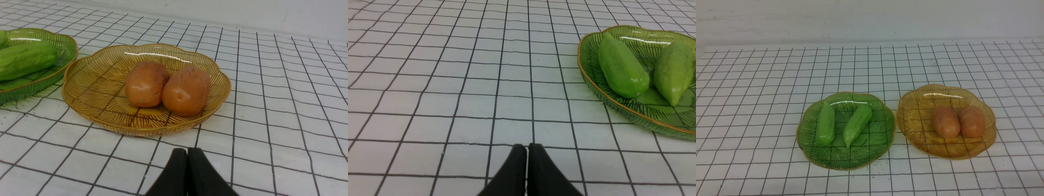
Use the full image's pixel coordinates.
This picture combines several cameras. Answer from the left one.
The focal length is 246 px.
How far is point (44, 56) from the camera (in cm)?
43.8
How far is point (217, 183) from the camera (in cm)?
8.3
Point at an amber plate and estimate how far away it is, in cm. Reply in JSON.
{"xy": [89, 89], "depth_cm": 40.1}
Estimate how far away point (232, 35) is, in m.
0.70
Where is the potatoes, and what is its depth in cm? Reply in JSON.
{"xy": [146, 82], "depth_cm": 34.5}
